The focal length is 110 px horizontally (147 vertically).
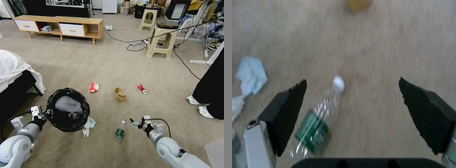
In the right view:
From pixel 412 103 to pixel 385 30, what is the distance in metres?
0.30

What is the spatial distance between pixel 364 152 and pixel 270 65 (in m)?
0.38

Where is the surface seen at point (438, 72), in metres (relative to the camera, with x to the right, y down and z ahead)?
(0.238, -0.022, 0.284)

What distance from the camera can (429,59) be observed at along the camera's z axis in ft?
0.99

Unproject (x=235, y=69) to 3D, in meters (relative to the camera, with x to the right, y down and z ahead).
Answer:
(-0.410, -0.044, 0.427)

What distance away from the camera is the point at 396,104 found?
0.28m

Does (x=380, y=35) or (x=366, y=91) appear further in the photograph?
(x=380, y=35)

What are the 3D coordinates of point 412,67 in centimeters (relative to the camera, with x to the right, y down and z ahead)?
(18.3, -3.6, 30.2)

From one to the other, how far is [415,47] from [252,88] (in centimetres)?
51.2

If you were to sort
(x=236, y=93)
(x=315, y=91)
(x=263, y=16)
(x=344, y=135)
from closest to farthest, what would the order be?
(x=344, y=135)
(x=315, y=91)
(x=236, y=93)
(x=263, y=16)

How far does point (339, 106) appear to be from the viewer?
0.30 metres

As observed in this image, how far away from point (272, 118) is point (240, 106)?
0.39 metres

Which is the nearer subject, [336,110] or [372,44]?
[336,110]

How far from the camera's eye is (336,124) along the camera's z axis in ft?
0.95

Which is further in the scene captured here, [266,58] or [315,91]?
[266,58]

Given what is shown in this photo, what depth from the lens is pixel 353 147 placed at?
0.26 meters

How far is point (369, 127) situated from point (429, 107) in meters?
0.20

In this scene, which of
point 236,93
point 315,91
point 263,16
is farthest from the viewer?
point 263,16

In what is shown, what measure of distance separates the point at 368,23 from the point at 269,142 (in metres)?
0.39

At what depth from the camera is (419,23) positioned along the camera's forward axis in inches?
13.58

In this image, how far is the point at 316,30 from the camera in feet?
1.37

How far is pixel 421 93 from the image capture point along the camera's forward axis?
0.09 metres

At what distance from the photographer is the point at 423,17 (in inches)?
13.77
